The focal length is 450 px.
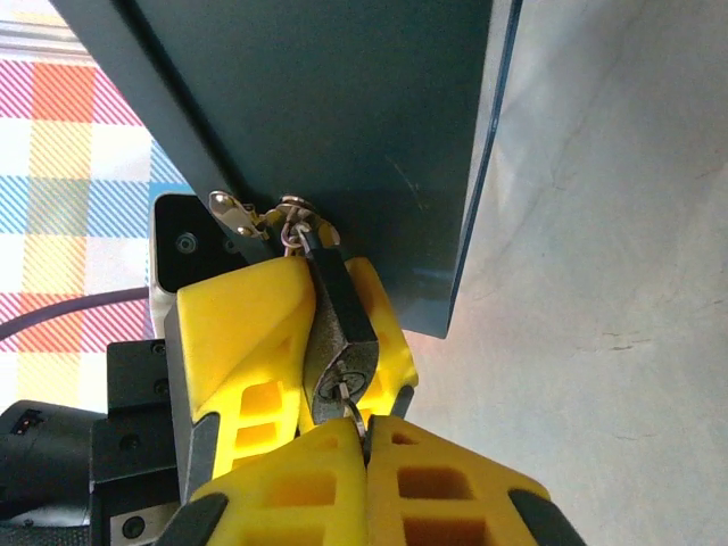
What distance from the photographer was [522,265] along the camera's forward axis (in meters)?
0.204

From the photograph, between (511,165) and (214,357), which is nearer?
(214,357)

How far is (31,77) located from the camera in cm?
67.2

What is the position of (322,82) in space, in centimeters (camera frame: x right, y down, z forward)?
(-0.6, -3.3, 7.7)

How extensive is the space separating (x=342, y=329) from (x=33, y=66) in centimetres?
83.1

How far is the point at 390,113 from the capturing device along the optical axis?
3.05 inches

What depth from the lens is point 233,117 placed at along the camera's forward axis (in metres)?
0.095

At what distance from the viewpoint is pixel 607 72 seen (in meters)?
0.149

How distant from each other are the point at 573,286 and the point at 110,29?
15.9cm

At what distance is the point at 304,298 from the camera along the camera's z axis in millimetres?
95

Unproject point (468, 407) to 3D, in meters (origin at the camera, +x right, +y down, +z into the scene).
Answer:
(0.065, 0.079, 0.264)

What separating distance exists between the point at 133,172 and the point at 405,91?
0.723 metres

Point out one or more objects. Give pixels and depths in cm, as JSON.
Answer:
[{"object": "thin silvery key", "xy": [357, 418], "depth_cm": 9.0}, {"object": "smooth blue tin", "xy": [341, 102], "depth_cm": 8.0}, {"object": "padlock mid-desk", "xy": [339, 313], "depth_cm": 9.0}]

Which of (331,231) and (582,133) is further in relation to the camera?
(582,133)

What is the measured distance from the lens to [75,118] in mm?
679

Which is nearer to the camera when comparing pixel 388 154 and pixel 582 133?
pixel 388 154

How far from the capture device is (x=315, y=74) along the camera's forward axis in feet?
0.250

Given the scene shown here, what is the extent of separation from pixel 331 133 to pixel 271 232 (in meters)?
0.047
